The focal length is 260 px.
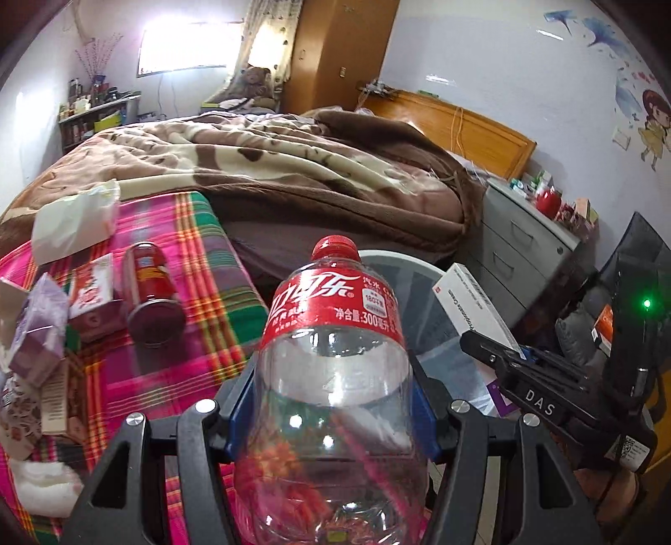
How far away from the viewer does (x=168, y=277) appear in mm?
177

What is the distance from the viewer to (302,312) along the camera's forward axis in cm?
9.2

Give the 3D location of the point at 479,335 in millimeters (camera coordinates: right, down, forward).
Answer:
(111, 35, 170)

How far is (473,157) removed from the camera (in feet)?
3.487

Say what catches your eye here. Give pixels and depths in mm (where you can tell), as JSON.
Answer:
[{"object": "bin", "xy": [403, 271], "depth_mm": 336}, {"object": "white tissue pack", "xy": [75, 222]}, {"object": "red can", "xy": [151, 294], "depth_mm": 152}, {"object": "plaid cloth", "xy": [201, 294], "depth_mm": 222}, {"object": "box", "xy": [473, 306], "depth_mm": 185}, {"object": "brown blanket", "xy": [273, 168], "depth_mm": 596}]

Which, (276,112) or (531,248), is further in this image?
(276,112)

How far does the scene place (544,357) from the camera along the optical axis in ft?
0.499

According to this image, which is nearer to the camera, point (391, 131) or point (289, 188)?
point (289, 188)

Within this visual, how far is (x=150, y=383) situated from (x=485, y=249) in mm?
1001

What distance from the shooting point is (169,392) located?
0.151 meters

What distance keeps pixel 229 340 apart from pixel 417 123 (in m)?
1.682

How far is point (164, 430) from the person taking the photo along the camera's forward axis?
2.48 inches

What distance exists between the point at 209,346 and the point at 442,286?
204mm

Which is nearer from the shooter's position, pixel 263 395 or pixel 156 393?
pixel 263 395

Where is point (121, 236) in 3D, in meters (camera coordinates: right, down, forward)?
(-0.277, -0.070, 0.251)

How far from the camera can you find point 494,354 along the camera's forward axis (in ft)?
0.483

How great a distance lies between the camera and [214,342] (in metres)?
0.191

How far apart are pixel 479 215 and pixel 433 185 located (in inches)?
7.74
